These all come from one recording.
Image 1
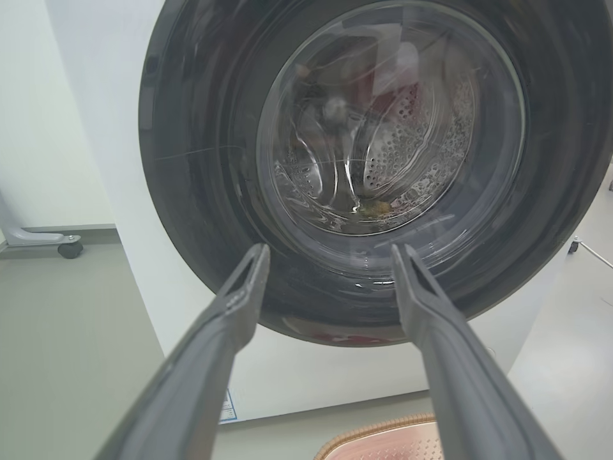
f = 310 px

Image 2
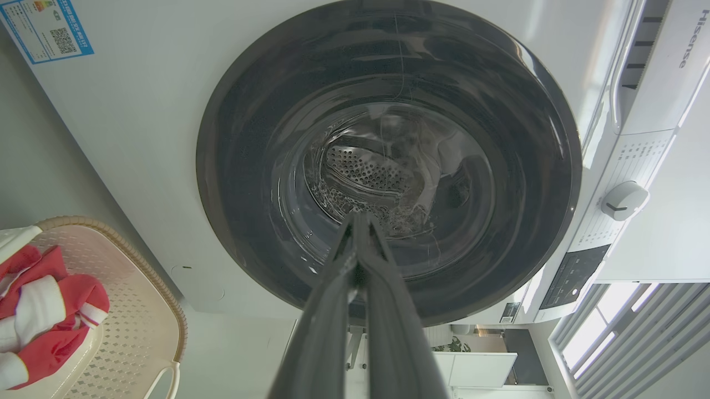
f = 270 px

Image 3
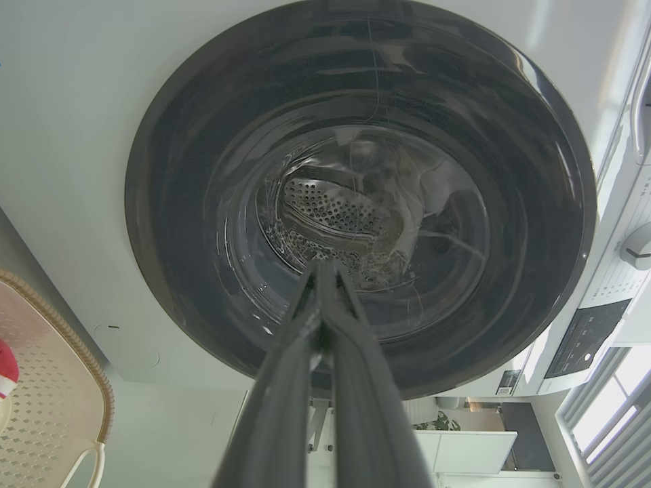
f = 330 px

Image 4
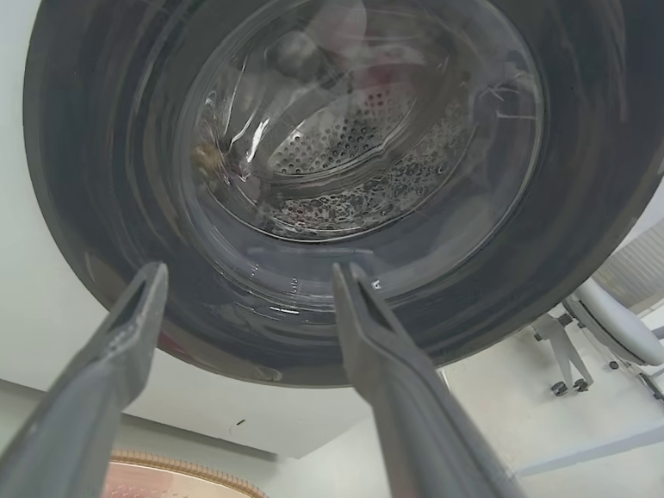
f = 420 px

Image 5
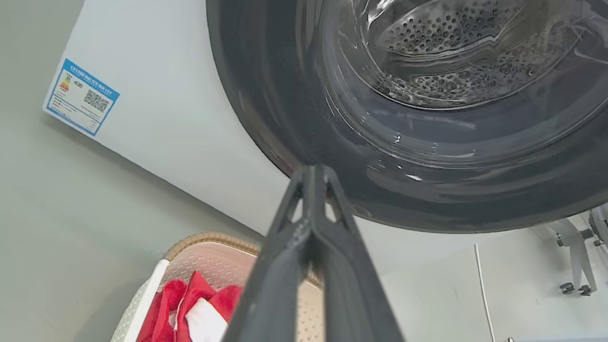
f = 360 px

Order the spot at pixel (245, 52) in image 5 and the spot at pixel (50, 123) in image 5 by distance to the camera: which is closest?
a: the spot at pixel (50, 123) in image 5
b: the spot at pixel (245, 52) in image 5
b
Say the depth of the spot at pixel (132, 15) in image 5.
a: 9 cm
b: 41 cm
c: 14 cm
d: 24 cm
b
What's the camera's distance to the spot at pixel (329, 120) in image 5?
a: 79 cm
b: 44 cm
b
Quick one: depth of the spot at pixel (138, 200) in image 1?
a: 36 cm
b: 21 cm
a
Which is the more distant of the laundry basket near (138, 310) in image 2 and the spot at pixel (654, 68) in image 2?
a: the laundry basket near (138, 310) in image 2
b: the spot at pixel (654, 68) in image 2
a
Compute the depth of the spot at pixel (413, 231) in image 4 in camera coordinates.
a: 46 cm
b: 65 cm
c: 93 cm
a
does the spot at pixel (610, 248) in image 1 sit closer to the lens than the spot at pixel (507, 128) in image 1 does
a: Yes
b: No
b
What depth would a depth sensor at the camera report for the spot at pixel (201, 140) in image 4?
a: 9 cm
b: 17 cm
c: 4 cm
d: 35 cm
d
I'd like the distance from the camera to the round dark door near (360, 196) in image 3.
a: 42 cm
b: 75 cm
a
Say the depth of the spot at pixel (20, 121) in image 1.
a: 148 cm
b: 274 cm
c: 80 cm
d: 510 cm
c
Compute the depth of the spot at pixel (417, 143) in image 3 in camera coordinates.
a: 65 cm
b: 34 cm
b
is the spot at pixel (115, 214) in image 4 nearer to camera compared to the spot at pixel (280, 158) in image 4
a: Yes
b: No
a
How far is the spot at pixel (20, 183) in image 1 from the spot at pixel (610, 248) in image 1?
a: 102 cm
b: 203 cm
b
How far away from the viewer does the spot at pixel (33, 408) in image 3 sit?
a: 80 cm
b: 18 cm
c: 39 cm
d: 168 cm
c
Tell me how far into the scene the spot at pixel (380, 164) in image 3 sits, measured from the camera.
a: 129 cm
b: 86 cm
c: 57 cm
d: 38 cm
d
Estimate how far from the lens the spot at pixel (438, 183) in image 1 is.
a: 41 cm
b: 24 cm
a
